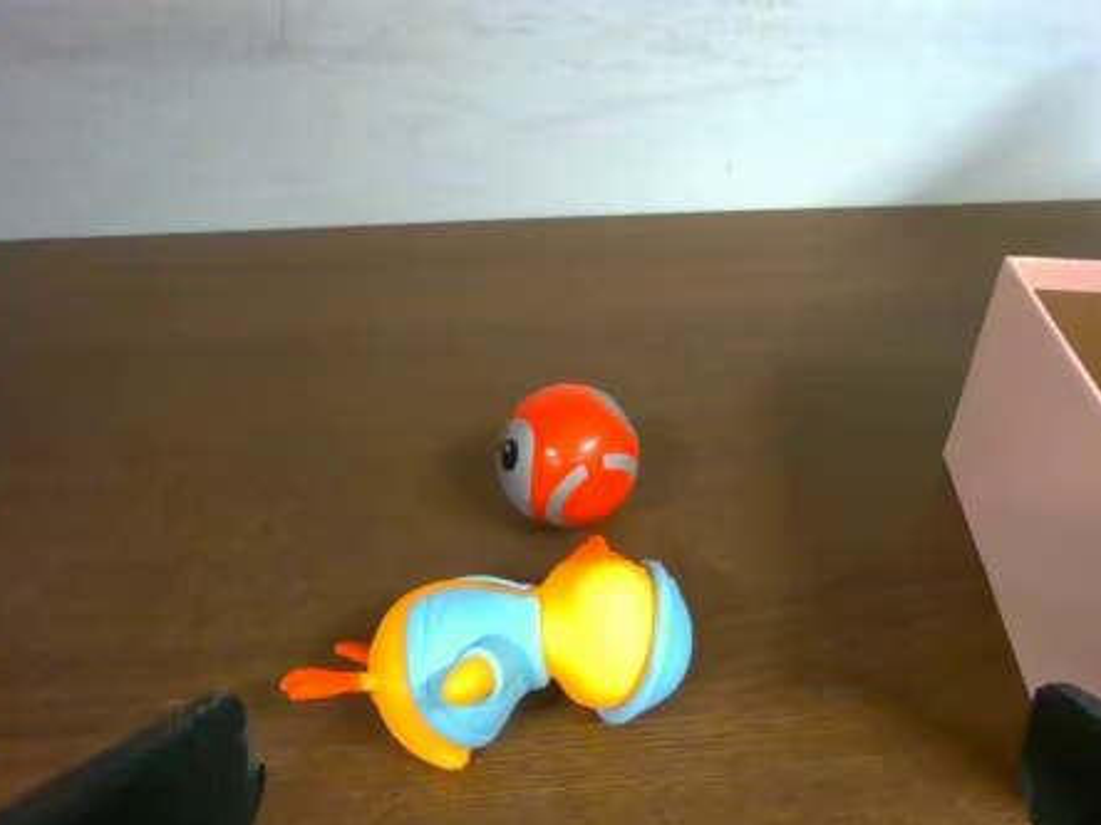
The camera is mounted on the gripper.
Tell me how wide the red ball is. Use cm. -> 5.4 cm.
